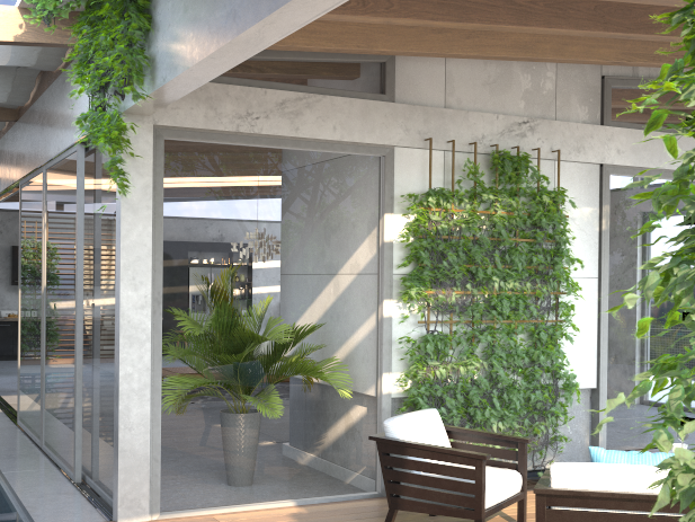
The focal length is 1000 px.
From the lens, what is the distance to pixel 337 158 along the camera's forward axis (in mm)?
7422

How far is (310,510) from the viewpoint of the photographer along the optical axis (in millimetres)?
7051

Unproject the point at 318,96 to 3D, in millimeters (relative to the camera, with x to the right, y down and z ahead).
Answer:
(-208, -1189, 7303)

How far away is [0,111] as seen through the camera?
38.3 ft

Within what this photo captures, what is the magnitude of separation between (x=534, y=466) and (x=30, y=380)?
5.45 meters

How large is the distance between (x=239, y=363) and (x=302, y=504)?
1.13 meters

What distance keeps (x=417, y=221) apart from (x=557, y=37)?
1770 mm

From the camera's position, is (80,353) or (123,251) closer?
(123,251)

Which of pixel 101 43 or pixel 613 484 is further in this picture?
pixel 101 43

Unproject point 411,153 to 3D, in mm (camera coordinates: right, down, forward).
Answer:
(494, -818, 7660)

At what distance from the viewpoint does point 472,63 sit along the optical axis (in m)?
7.90

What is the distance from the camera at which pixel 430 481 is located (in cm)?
608

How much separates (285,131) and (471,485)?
2.85 meters

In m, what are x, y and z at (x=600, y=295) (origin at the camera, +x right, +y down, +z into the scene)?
(2.16, 0.30, 8.39)

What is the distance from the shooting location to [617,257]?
27.9ft

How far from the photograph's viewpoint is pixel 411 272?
745 cm

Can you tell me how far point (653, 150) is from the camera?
8619mm

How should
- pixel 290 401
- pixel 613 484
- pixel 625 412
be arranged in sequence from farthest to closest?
pixel 625 412 → pixel 290 401 → pixel 613 484

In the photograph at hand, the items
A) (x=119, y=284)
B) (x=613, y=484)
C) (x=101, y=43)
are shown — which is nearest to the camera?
(x=613, y=484)

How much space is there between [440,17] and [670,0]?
1.37 m

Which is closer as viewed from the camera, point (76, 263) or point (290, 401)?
point (290, 401)

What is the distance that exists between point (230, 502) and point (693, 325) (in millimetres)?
5406

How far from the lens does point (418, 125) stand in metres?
7.65
